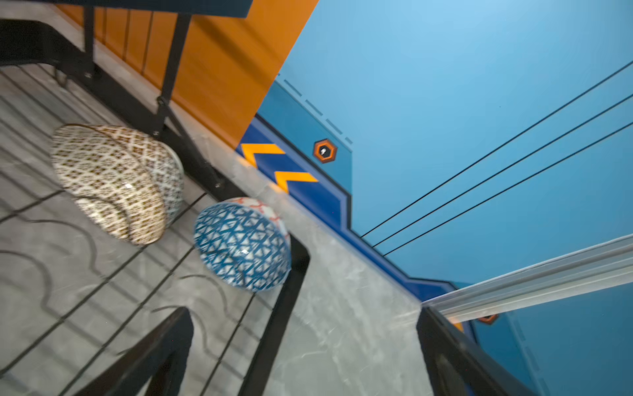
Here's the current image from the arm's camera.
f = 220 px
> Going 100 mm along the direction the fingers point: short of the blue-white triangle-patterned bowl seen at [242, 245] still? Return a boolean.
True
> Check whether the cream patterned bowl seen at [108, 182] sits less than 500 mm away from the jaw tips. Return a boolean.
True
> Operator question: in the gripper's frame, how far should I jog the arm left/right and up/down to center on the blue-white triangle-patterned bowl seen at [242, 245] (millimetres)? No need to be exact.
Shift 70 mm left and 71 mm down.
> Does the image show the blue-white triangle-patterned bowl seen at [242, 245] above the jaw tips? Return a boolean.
True.
